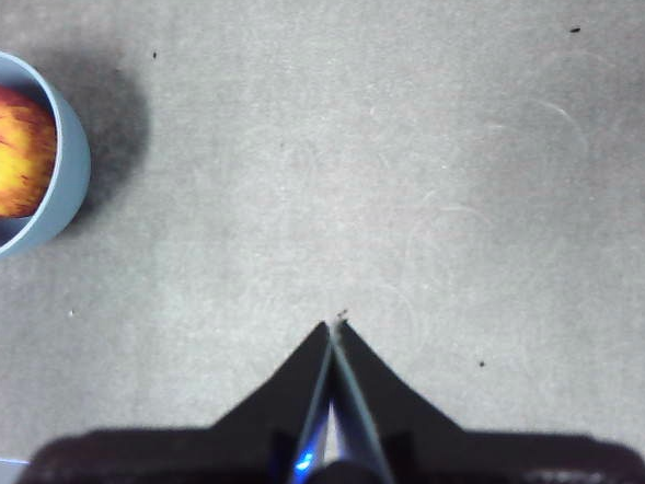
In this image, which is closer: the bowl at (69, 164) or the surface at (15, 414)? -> bowl at (69, 164)
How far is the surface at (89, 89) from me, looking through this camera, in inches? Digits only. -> 12.8
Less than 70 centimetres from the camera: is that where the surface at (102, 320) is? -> Yep.
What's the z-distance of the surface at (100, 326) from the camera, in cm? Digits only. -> 30.8
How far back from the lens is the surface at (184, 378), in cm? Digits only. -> 29.4
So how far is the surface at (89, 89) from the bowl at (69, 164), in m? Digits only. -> 0.083
